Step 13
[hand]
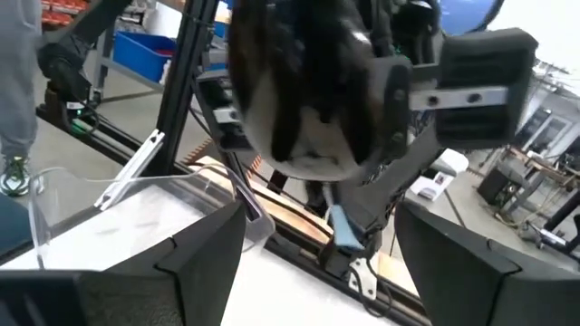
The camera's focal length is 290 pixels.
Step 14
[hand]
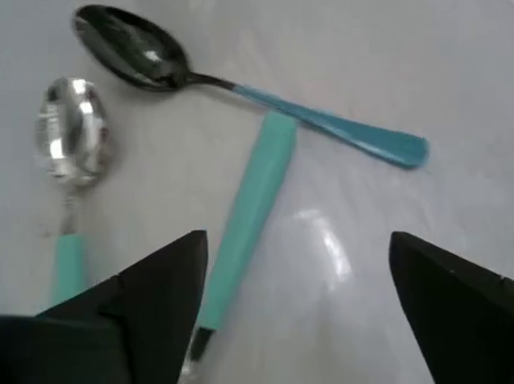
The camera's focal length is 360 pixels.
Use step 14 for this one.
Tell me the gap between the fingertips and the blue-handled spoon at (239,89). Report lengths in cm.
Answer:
It's 12.5 centimetres.
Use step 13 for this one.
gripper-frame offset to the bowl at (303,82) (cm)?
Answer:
0.8 centimetres left, 4.9 centimetres up and 1.7 centimetres back in the gripper frame.
